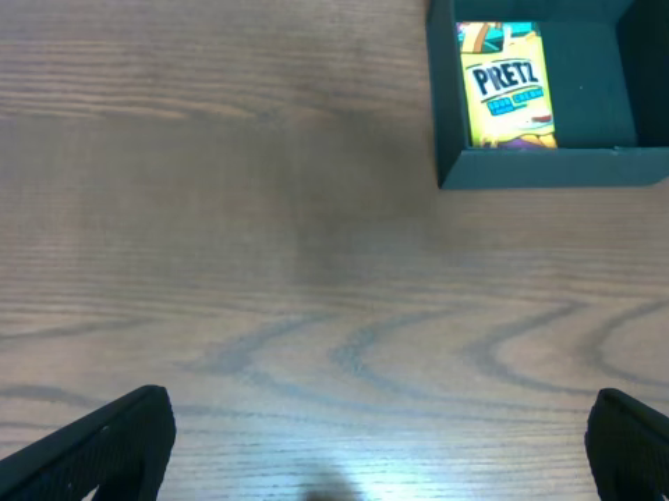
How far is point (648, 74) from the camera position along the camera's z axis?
38.5 cm

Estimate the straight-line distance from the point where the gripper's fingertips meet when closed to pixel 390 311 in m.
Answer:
0.283

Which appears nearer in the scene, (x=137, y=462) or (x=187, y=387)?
(x=137, y=462)

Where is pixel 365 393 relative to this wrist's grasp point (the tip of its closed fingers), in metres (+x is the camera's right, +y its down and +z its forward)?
(0.018, 0.080, 0.265)

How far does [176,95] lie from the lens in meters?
0.425

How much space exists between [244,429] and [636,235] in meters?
0.375

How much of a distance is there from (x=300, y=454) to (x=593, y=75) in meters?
0.438

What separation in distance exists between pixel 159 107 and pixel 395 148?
0.216m

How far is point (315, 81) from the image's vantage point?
0.425m

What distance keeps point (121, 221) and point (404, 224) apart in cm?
24.0

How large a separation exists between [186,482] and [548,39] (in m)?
0.510

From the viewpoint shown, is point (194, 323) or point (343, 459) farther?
point (194, 323)

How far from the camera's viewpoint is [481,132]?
0.372 metres

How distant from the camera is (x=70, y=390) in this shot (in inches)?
14.48

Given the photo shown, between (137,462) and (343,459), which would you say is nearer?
(137,462)

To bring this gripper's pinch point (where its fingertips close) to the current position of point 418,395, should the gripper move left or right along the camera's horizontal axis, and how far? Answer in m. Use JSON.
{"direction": "right", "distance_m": 0.060}

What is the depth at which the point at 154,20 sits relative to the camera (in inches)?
17.48

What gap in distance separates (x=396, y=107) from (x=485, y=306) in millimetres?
199

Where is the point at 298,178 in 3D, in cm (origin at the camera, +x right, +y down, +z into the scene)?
(-3.0, -6.3, 40.3)

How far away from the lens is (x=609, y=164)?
34.3cm

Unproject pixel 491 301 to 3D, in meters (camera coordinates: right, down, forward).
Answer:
(0.133, 0.043, 0.374)

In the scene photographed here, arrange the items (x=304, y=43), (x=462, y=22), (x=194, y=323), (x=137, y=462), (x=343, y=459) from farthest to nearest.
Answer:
(x=304, y=43) > (x=462, y=22) > (x=194, y=323) > (x=343, y=459) > (x=137, y=462)

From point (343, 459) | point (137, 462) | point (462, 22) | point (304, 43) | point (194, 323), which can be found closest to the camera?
point (137, 462)

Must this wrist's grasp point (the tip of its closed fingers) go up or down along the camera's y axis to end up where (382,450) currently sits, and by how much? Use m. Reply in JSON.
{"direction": "down", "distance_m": 0.122}

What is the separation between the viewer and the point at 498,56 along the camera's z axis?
39.0 cm

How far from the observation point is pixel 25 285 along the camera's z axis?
1.272 feet

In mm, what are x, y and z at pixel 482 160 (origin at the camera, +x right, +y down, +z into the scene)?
(113, -68, 336)
